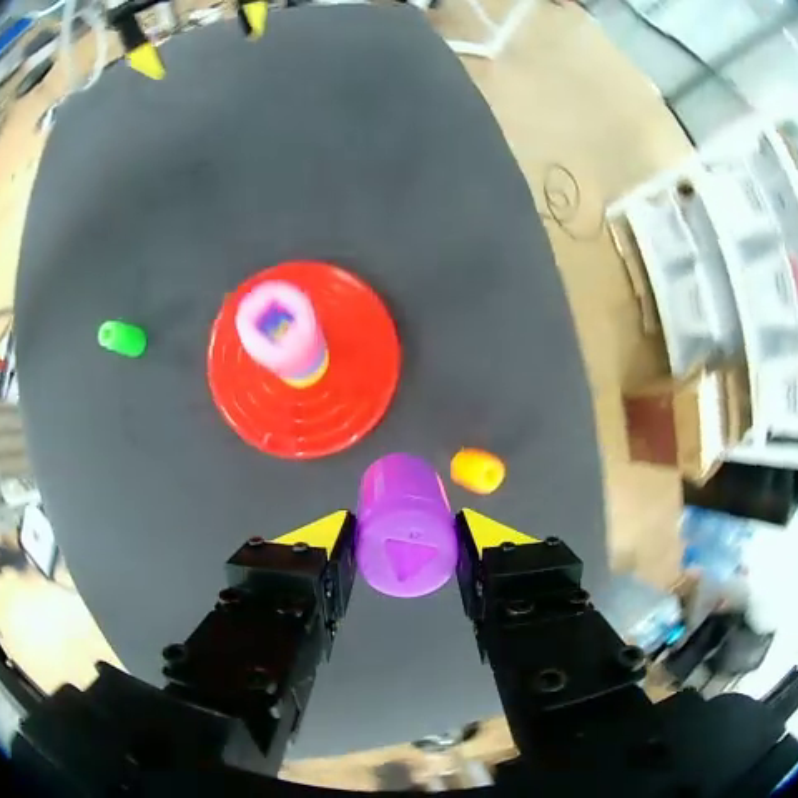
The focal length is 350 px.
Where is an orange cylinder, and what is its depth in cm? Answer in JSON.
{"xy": [479, 471], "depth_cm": 29.4}
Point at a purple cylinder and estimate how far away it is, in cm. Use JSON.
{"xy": [406, 526], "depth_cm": 9.3}
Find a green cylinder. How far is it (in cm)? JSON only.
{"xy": [118, 338], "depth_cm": 22.0}
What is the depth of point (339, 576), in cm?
8.2
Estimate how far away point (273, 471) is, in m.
0.300
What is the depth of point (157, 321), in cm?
27.3
